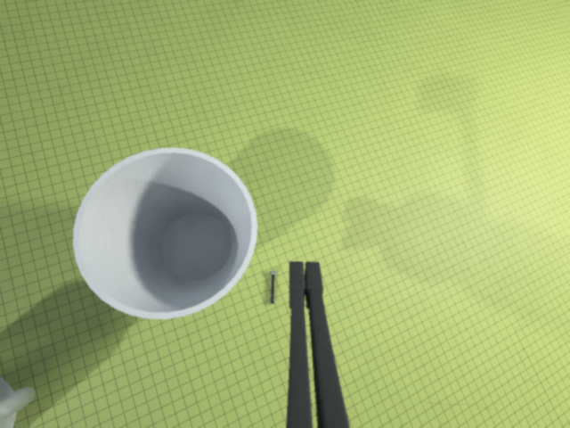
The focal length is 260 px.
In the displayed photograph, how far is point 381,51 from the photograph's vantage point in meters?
0.32

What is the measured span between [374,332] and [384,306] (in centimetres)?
2.5

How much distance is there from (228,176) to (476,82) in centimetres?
36.0

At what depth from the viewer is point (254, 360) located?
21.9 centimetres

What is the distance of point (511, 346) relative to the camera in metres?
0.26

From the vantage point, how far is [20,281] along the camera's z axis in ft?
0.67

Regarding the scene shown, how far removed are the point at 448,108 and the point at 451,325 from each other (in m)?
0.25

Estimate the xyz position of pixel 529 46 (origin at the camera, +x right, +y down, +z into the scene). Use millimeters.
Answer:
(340, -232, 365)

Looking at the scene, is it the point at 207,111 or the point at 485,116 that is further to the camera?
the point at 485,116

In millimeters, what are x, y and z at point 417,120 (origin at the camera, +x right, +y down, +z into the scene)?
(153, -108, 303)

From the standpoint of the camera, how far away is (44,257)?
0.690 feet

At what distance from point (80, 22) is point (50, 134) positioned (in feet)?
0.40

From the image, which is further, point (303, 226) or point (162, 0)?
point (162, 0)

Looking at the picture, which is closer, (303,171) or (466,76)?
(303,171)

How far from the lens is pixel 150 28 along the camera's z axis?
0.27 meters

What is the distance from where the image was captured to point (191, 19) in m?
0.28

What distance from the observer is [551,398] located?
0.26 metres
